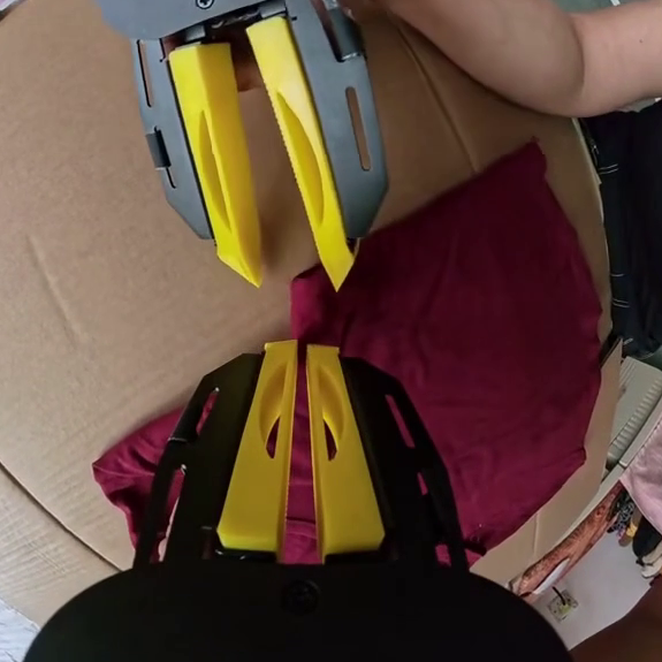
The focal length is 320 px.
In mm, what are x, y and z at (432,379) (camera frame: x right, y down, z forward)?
(159, 73, 495)

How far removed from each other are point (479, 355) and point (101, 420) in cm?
58.6

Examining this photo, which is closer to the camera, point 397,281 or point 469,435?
point 397,281

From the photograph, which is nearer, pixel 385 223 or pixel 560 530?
pixel 385 223

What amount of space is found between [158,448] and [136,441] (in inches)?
1.46

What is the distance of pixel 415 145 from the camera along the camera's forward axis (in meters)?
0.399

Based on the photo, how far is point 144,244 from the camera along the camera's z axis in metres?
0.330

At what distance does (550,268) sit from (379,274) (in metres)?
0.363

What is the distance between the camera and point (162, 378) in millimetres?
378

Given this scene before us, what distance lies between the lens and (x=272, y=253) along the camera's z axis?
0.380 meters

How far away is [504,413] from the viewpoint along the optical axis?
0.574m

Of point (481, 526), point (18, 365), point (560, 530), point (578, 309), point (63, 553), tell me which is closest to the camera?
point (18, 365)

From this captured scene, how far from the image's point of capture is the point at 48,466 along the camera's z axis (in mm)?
349

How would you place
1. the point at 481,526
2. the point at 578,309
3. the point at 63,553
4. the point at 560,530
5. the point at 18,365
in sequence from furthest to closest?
the point at 560,530, the point at 481,526, the point at 578,309, the point at 63,553, the point at 18,365

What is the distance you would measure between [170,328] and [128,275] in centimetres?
8.3

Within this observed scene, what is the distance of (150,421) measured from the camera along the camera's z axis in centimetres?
38.7

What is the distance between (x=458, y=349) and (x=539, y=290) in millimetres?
209

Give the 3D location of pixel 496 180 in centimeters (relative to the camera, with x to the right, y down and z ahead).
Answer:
(26.4, -23.6, 45.1)

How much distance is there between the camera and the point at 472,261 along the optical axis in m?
0.468

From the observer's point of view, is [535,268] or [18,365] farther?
[535,268]

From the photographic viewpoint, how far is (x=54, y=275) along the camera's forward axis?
0.982ft

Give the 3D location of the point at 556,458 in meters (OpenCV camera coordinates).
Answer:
(0.601, 0.319, 0.702)

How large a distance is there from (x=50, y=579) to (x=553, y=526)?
1.578m
